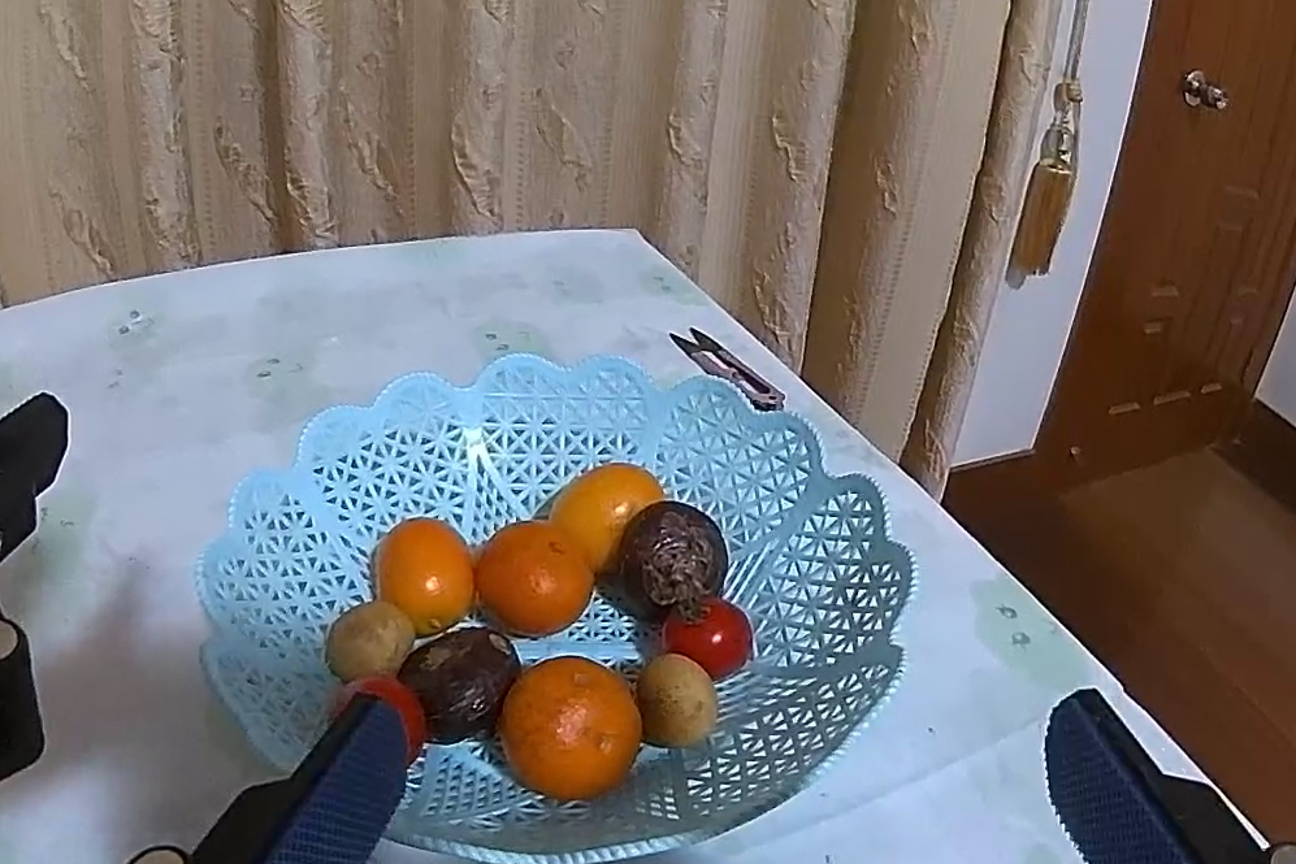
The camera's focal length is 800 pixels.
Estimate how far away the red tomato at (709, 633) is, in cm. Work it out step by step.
True size ≈ 2.7 cm
Edges: (672, 613), (749, 656)
Apparent size = √((749 - 672)² + (656 - 613)²) = 88 px
Distance = focal length × true size / apparent size = 800 × 2.7 / 88 = 24.5 cm
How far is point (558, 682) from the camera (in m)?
0.20
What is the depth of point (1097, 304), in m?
1.40
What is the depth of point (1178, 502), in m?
1.80
